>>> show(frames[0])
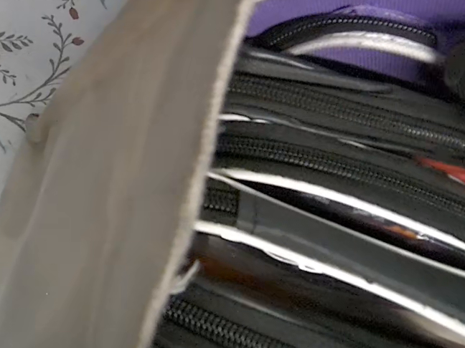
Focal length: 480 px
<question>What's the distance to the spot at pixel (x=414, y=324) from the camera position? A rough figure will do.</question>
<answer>Roughly 17 centimeters.</answer>
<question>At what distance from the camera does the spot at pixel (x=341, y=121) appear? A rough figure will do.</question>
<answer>18 centimeters or so.</answer>
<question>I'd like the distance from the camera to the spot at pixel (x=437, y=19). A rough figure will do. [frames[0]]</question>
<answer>About 18 centimeters from the camera.</answer>
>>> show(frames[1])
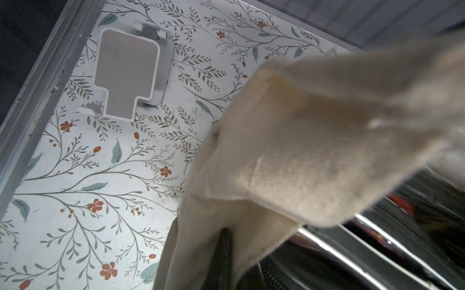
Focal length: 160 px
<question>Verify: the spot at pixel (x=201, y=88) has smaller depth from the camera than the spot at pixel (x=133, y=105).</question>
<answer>no</answer>
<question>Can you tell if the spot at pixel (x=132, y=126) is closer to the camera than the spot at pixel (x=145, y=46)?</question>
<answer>no</answer>
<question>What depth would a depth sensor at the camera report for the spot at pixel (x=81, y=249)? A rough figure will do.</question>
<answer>Roughly 20 centimeters from the viewpoint.</answer>
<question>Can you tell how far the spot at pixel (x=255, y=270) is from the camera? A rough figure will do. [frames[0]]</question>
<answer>Its depth is about 16 centimeters.</answer>
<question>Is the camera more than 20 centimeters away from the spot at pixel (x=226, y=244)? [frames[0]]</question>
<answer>no</answer>
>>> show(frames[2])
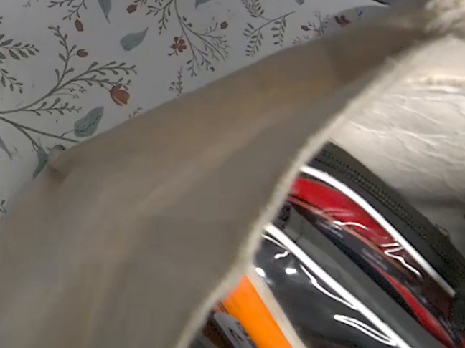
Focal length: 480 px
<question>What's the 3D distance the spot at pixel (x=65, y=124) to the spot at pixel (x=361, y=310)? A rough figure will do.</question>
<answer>Looks like 23 centimeters.</answer>
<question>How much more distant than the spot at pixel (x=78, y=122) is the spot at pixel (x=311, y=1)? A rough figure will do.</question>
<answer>It's 16 centimeters farther away.</answer>
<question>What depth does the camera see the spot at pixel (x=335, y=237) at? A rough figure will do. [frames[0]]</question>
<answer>Its depth is about 16 centimeters.</answer>
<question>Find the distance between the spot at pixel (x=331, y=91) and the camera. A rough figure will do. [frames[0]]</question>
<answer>Looks like 18 centimeters.</answer>
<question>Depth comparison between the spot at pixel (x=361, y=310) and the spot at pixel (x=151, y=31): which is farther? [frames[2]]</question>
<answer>The spot at pixel (x=151, y=31), I'd say.</answer>
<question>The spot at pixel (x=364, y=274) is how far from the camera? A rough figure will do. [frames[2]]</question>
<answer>18 centimeters, roughly.</answer>
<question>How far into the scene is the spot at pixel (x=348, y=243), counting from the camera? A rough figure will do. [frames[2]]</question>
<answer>About 19 centimeters from the camera.</answer>
